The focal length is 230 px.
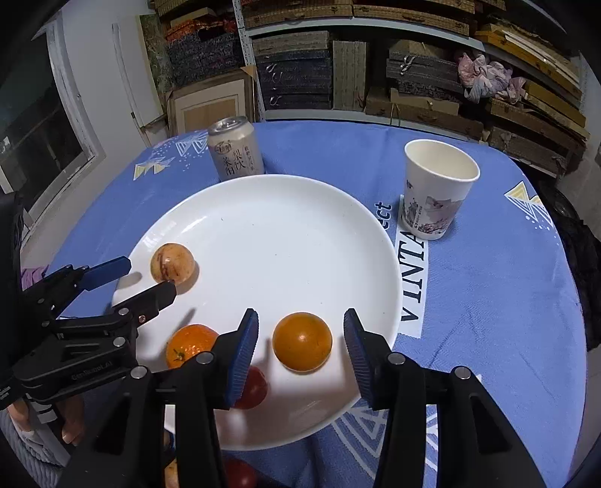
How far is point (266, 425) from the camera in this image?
11.6cm

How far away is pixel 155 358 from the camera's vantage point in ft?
0.511

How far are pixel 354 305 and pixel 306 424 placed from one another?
95 mm

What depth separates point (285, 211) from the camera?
239 mm

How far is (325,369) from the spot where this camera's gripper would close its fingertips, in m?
0.045

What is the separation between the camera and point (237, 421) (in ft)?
0.398

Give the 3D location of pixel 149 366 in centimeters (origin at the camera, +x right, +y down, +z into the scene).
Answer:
(-12.9, 9.4, 14.9)

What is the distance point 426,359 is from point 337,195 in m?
0.166

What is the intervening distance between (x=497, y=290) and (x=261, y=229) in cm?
25.0

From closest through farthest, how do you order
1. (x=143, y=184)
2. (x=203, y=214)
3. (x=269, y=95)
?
(x=203, y=214)
(x=143, y=184)
(x=269, y=95)

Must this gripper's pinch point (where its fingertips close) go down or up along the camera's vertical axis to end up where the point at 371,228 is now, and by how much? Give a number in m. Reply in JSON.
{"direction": "up", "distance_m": 0.059}

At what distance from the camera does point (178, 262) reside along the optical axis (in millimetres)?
179

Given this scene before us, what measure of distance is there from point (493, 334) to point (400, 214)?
16.0 centimetres

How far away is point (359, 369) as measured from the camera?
82 millimetres

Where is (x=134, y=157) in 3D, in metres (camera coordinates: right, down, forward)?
(-1.029, -0.609, 1.052)

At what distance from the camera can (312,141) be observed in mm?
345

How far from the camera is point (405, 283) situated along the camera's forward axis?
0.187 meters

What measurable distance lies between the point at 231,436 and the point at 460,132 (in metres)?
1.319

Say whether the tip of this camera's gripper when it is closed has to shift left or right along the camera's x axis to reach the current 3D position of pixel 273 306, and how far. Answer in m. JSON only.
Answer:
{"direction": "left", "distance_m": 0.024}

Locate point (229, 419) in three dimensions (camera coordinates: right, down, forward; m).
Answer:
(-0.049, 0.111, 0.123)

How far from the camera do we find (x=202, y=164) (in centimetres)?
36.2

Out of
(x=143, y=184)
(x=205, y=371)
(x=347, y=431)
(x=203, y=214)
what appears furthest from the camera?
(x=143, y=184)

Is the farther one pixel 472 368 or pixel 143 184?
pixel 143 184

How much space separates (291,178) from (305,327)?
0.165 m

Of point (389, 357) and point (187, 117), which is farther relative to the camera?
point (187, 117)

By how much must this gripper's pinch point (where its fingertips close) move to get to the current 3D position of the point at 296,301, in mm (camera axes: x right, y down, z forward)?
(-6, 0, 55)
